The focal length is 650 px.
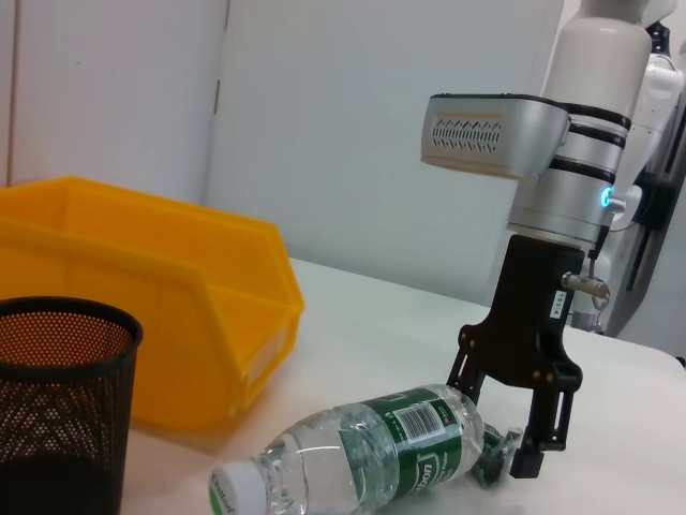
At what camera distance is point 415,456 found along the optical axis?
0.38 meters

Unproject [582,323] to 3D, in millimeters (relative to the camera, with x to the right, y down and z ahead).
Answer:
(722, 186, 1925)

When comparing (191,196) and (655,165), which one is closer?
(191,196)

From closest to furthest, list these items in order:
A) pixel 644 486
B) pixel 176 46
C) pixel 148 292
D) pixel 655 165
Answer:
1. pixel 148 292
2. pixel 644 486
3. pixel 176 46
4. pixel 655 165

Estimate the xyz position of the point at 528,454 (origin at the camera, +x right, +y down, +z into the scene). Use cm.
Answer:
(11.7, 11.8, 39.8)

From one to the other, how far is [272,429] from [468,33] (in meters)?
0.53

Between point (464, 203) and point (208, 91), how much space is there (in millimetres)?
351

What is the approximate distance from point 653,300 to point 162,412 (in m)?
1.87

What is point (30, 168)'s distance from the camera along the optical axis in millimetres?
516

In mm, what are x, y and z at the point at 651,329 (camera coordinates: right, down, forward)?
(951, 211, 1988)

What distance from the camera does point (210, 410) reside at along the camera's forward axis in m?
0.41

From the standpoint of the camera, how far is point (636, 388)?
2.119 feet

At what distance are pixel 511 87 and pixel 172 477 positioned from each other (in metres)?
0.59

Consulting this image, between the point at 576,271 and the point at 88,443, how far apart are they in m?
0.28

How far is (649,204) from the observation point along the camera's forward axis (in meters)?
1.90

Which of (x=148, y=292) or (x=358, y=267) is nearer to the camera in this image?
(x=148, y=292)

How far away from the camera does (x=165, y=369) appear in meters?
0.41

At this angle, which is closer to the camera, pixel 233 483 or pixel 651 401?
pixel 233 483

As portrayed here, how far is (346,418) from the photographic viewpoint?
0.38 metres

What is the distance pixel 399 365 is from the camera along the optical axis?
59.9 centimetres

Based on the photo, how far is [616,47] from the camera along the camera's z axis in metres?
0.37

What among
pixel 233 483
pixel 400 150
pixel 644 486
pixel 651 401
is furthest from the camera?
pixel 400 150

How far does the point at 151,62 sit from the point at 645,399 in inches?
23.01
